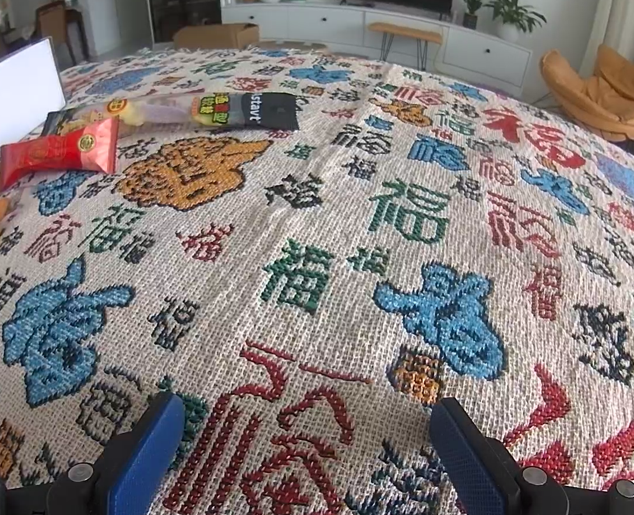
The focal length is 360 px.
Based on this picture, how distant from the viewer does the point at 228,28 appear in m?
2.243

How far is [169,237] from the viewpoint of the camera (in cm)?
17.0

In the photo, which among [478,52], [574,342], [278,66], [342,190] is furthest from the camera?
[478,52]

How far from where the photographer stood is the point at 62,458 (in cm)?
8.9

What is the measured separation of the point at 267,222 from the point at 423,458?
0.126m

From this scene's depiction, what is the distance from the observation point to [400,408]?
112 millimetres

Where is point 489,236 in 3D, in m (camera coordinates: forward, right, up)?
(0.177, 0.092, 0.013)

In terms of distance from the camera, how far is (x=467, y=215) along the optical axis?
19.5 cm

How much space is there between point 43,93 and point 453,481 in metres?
0.499

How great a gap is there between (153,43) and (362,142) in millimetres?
3574

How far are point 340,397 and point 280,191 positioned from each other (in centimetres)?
12.2

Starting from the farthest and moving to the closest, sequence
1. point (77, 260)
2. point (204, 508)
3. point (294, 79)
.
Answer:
point (294, 79)
point (77, 260)
point (204, 508)

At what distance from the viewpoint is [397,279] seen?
0.155 metres

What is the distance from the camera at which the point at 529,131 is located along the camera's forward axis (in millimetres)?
305

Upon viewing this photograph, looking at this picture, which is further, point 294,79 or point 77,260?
point 294,79

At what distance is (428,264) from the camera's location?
0.163m

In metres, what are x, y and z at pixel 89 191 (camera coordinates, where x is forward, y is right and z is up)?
(0.204, -0.150, 0.049)

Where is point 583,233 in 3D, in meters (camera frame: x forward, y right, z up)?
(0.193, 0.179, 0.022)

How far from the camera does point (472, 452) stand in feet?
0.242

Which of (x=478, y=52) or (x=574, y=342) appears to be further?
(x=478, y=52)

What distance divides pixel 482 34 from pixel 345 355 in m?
2.693

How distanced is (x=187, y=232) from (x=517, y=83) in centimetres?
271.5

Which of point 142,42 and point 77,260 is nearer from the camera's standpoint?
point 77,260
